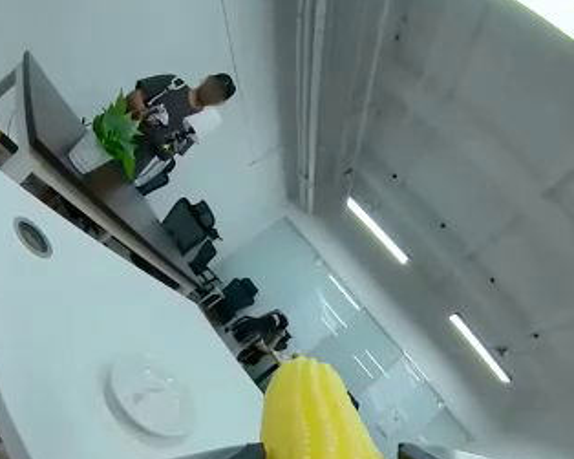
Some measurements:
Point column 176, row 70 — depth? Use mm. That's 2560 mm.
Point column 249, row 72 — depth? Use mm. That's 3078 mm.
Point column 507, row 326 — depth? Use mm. That's 3083 mm.
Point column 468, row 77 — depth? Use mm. That's 2449 mm.
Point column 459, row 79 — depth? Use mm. That's 2550 mm.
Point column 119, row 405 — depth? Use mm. That's 230 mm.
